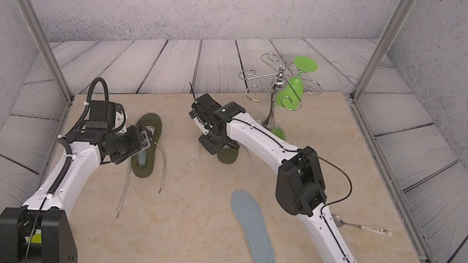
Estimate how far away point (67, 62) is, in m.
1.147
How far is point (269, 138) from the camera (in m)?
0.674
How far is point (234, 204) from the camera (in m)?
0.938
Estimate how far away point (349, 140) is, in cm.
109.0
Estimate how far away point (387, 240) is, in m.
0.863
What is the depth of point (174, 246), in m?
0.858
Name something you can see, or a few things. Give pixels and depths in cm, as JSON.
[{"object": "grey insole left one", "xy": [249, 214], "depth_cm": 92.2}, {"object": "chrome metal stand", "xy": [275, 77], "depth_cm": 88.3}]
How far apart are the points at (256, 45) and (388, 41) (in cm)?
44.9
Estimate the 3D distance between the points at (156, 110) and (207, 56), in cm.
28.6
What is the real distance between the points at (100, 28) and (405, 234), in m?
1.148
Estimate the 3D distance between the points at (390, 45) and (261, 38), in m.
0.445
